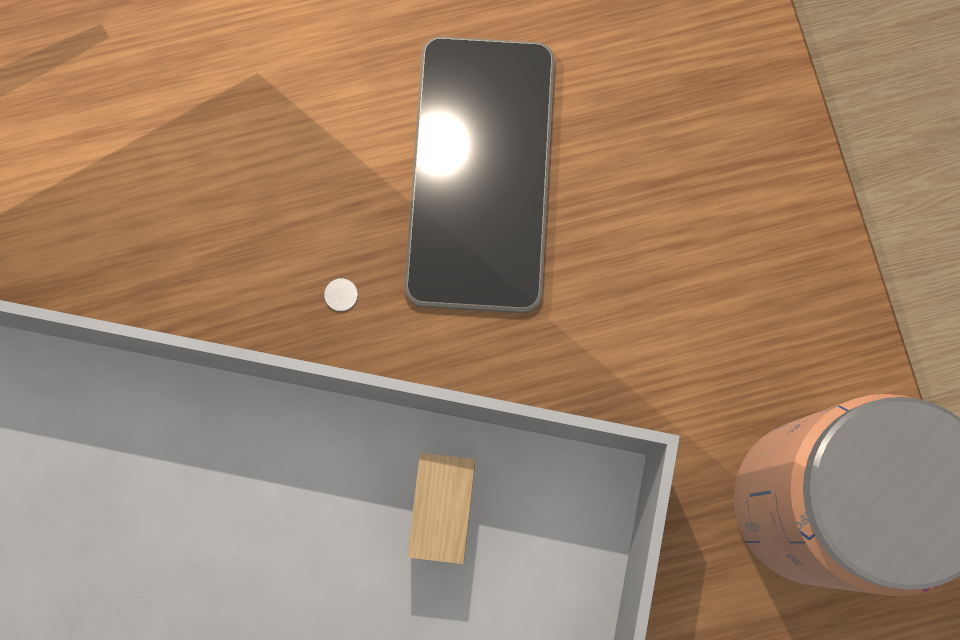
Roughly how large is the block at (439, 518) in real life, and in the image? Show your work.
Actual span ≈ 5.2 cm
Opposite edges: (435, 560), (447, 456)
Span in the image = √((447 − 435)² + (560 − 456)²) = 105 px
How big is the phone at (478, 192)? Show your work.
Actual span ≈ 15.4 cm
Opposite edges: (472, 309), (488, 39)
Span in the image = √((488 − 472)² + (309 − 39)²) = 270 px
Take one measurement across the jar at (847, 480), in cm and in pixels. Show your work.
Actual span ≈ 7.9 cm
Opposite edges: (847, 402), (847, 589)
Span in the image = 589 − 402 = 187 px
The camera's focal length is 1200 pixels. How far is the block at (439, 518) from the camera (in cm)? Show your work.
Depth = focal length × actual span ÷ span in the image = 1200 × 5.2 ÷ 105 = 59.4 cm
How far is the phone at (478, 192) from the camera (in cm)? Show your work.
Depth = focal length × actual span ÷ span in the image = 1200 × 15.4 ÷ 270 = 68.4 cm
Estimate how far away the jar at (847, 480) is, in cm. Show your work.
Depth = focal length × actual span ÷ span in the image = 1200 × 7.9 ÷ 187 = 50.7 cm
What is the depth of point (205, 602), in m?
0.622
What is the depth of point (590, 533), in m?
0.629
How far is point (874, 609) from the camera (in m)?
0.625
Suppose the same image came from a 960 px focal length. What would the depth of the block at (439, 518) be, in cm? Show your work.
Depth = focal length × actual span ÷ span in the image = 960 × 5.2 ÷ 105 = 47.5 cm
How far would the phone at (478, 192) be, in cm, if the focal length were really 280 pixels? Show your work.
Depth = focal length × actual span ÷ span in the image = 280 × 15.4 ÷ 270 = 16.0 cm
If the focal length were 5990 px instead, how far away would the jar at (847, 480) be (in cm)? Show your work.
Depth = focal length × actual span ÷ span in the image = 5990 × 7.9 ÷ 187 = 253.1 cm
